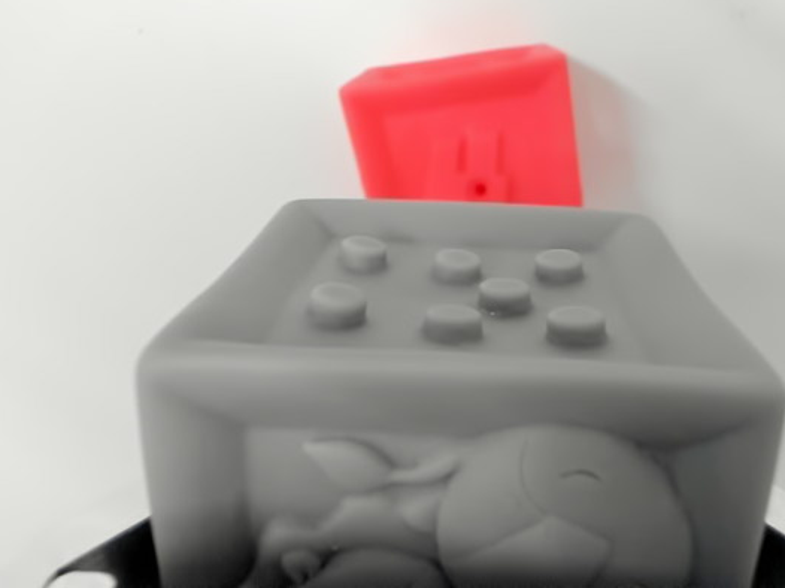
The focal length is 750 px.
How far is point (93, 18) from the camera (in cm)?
22.4
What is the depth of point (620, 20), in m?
0.224
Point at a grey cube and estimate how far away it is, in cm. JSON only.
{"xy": [463, 394], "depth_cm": 6.8}
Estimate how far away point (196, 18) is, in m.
0.224
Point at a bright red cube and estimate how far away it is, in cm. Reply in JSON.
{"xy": [466, 129], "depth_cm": 18.5}
